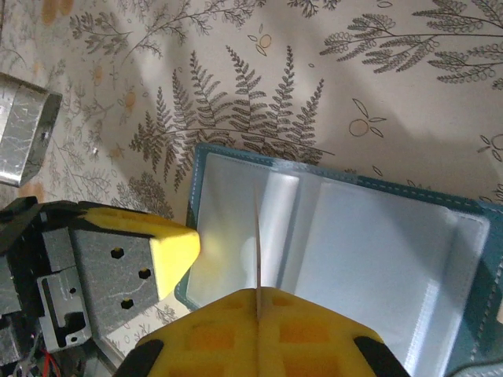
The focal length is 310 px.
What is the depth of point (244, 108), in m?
0.175
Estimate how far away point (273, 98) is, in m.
0.164
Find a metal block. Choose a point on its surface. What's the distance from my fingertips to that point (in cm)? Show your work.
Where the fingertips would meet: at (257, 305), depth ≈ 9.3 cm
Metal block: at (23, 129), depth ≈ 11.8 cm
Forward = object depth - fingertip depth = 11.8 - 9.3 = 2.5 cm
Right of the fingertips ≈ -9.0 cm
Down from the fingertips ≈ -5.8 cm
Distance = √(forward² + right² + down²) = √(2.5² + (-9.0)² + (-5.8)²) = 11.0 cm
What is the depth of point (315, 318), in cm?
7.1
